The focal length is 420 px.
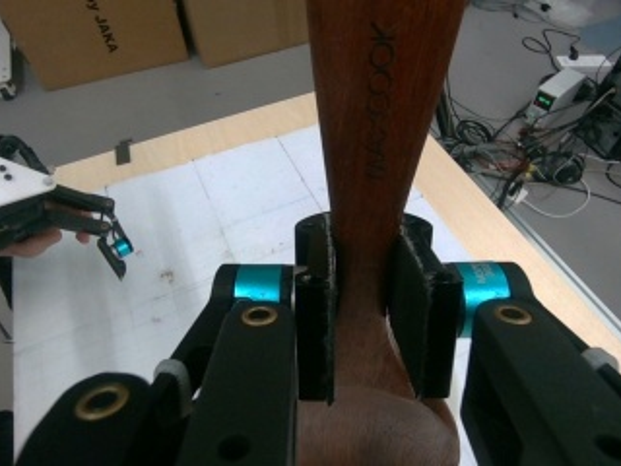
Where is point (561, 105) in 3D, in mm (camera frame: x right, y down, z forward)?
(892, -451, 1474)

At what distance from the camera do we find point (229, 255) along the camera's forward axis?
0.506 meters

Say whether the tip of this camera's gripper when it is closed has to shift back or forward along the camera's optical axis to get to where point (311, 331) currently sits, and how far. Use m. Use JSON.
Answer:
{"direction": "back", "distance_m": 0.037}

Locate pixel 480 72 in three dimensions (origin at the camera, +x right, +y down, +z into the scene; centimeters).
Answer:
(74.1, -69.8, 182.0)

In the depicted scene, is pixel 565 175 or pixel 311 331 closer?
pixel 311 331

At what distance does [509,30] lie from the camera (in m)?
2.015

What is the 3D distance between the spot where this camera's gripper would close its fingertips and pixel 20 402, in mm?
449

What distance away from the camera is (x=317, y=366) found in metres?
0.078

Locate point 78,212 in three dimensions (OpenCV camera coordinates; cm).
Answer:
(-20.2, -1.8, 36.8)

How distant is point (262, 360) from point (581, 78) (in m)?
1.832

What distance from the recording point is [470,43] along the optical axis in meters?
1.961

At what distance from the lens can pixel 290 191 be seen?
1.849 feet

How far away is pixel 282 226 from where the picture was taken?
530mm

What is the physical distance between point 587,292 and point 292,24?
156.2cm

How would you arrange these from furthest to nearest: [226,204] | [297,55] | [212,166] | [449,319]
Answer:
[297,55] > [212,166] > [226,204] > [449,319]

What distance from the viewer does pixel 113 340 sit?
1.468ft

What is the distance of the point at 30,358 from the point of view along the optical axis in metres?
0.440

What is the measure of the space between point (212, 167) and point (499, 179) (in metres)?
1.148

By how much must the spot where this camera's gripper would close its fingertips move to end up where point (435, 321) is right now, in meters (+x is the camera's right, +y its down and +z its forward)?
(0.011, 0.009, -0.039)

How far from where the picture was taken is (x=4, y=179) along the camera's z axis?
29.0 centimetres

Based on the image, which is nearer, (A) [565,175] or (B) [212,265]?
(B) [212,265]

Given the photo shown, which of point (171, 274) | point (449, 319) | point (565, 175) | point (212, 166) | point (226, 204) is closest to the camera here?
point (449, 319)

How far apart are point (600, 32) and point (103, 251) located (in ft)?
7.932

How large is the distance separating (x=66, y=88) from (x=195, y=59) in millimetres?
558

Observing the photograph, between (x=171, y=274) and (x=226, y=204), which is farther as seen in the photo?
(x=226, y=204)

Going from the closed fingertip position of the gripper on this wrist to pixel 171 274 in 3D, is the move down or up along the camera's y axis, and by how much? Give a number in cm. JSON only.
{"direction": "down", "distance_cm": 4.2}

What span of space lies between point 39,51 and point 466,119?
5.554 ft
